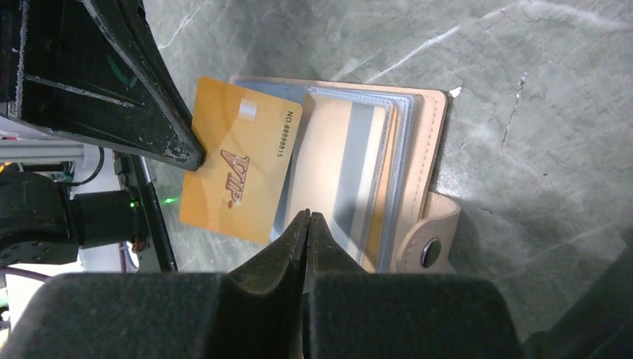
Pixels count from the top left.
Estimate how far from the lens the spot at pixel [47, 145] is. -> Maybe 61 cm.
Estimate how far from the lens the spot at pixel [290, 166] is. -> Maybe 18 cm.
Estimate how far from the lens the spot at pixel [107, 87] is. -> Maybe 15 cm.
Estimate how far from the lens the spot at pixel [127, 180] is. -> Maybe 41 cm.
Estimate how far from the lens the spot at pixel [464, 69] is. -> Maybe 12 cm.
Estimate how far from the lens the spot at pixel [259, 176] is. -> Maybe 17 cm.
